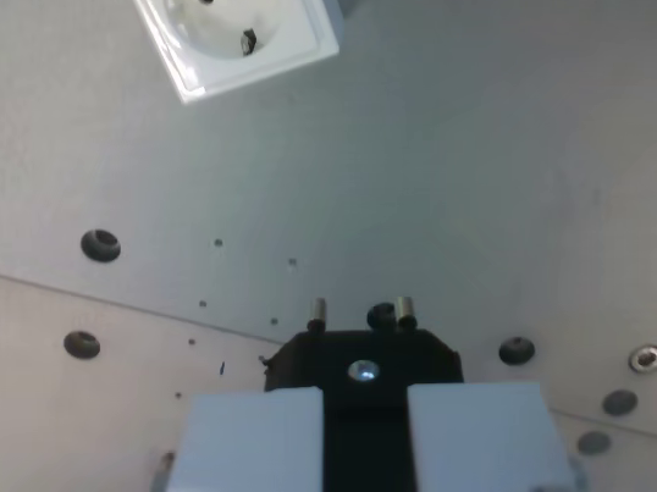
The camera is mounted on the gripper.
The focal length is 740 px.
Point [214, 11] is 3.6 cm above the tabletop.
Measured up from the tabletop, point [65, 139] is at 0.0 cm.
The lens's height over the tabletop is 29.9 cm.
